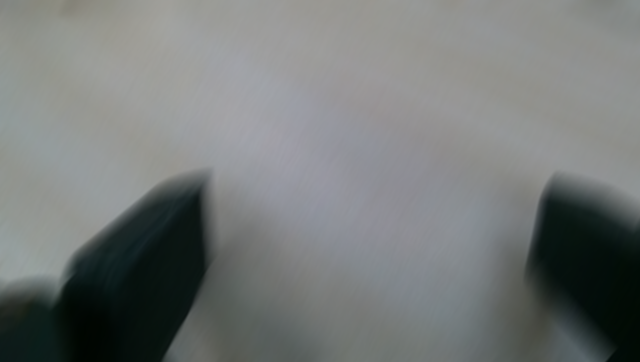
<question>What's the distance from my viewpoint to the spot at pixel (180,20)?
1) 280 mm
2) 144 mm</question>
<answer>2) 144 mm</answer>
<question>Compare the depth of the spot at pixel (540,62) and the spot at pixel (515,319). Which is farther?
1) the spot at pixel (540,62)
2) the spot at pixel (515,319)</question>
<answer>1) the spot at pixel (540,62)</answer>
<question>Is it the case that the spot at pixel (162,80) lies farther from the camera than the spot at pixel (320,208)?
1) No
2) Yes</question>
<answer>2) Yes</answer>
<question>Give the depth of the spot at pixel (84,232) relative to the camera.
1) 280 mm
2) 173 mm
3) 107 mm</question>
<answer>3) 107 mm</answer>
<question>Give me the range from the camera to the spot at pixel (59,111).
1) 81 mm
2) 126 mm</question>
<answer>2) 126 mm</answer>
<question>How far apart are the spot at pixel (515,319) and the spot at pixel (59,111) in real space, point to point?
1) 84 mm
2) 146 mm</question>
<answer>2) 146 mm</answer>
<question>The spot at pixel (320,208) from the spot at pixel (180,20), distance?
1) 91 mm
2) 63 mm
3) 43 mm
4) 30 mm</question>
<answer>1) 91 mm</answer>
